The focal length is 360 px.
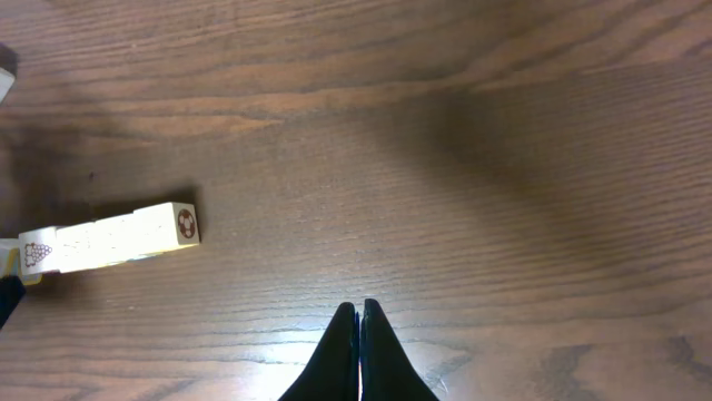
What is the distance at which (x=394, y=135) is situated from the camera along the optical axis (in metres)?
0.259

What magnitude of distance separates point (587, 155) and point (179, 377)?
0.328m

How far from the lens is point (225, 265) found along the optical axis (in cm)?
26.5

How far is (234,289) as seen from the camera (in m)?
0.263

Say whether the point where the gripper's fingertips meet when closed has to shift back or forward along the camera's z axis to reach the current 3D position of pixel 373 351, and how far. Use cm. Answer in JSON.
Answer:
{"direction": "back", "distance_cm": 2.8}

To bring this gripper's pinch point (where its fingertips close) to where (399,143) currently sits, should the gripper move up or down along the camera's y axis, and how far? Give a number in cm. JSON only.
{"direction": "up", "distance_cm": 7.5}

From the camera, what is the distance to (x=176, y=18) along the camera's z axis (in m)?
0.288

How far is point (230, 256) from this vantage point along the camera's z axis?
266 millimetres

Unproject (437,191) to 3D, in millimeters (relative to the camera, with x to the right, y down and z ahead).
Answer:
(59, -6, 252)

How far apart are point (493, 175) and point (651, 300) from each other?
4.96 inches

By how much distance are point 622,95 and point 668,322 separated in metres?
0.150

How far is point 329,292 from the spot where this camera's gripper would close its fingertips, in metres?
0.163

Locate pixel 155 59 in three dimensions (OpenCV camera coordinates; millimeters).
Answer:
(-159, -112, 287)

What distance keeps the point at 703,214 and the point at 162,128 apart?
1.257 ft

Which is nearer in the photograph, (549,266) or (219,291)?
(549,266)

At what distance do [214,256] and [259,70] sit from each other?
145 mm

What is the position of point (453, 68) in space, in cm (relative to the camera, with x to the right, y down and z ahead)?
(7.2, -9.3, 25.8)

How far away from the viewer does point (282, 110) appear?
0.888 ft

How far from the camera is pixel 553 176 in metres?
0.243

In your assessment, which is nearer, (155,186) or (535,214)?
(535,214)

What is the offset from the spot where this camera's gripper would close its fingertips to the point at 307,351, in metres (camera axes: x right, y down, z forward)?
(-0.032, 0.072, 0.158)

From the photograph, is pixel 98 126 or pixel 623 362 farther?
pixel 98 126

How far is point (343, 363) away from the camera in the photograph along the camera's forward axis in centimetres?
6.3

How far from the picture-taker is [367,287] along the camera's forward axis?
25.2 centimetres

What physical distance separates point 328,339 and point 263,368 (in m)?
0.214
